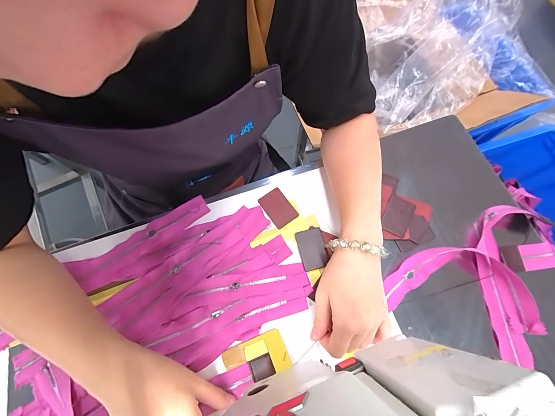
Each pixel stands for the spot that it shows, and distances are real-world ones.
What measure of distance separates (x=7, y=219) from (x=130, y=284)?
142 millimetres

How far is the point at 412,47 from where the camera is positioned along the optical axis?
2.159ft

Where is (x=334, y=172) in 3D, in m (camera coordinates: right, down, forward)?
(0.073, -0.046, 0.356)

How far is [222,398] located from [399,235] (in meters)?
0.28

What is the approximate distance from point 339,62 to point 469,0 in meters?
0.52

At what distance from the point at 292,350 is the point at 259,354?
0.124ft

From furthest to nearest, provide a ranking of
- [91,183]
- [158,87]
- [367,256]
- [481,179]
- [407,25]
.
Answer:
[91,183] → [407,25] → [481,179] → [367,256] → [158,87]

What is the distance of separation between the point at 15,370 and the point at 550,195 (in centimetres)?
107.6

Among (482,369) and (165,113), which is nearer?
(482,369)

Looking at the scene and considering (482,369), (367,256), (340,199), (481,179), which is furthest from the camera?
(481,179)

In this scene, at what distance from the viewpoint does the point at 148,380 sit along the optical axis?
25.1cm

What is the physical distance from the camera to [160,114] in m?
0.26

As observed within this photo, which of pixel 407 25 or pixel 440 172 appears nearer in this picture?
pixel 440 172

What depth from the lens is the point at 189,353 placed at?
32.0cm

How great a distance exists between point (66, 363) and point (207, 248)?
17.0 centimetres

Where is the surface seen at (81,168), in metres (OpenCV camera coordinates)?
(-0.738, -0.151, 1.049)

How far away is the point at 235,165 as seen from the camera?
473 millimetres

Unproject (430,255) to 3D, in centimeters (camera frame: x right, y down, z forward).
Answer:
(19.5, 6.0, 35.6)

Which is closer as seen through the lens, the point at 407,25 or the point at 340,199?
the point at 340,199

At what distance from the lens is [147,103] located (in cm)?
24.9

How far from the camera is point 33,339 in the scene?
0.857ft

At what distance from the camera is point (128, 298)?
1.128 feet

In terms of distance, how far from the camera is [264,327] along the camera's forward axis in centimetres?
33.3
